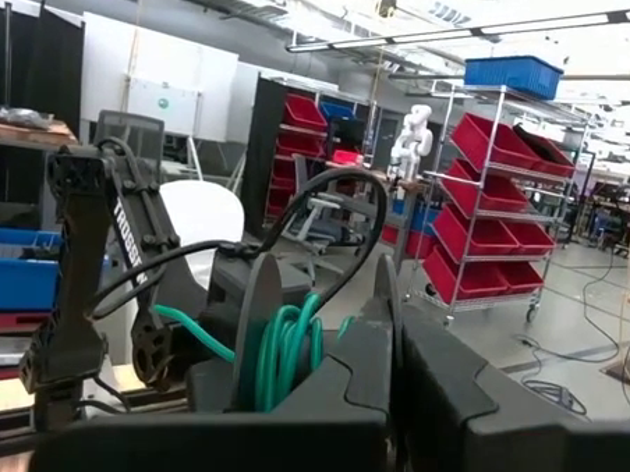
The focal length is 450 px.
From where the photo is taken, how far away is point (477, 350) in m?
2.970

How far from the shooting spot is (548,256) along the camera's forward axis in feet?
11.727

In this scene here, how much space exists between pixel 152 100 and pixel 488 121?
3037 millimetres

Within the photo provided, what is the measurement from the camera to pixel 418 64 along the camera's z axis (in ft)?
16.957

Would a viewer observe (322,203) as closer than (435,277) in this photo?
No

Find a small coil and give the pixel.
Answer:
(285,354)

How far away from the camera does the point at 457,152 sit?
3244 mm

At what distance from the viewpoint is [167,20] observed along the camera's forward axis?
4744 millimetres

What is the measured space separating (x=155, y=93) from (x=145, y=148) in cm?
83.0

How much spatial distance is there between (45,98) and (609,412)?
14.477 feet

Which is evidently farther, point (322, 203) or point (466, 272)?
point (322, 203)

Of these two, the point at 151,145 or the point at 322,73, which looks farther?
the point at 322,73

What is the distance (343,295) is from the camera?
140.22 inches

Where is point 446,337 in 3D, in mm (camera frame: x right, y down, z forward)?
(25, 19, 82)

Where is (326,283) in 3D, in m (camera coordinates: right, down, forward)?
(0.109, 0.396, 3.755)

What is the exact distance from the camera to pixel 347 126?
4.646 metres

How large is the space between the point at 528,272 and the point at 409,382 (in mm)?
3848

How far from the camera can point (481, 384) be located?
2.51 inches
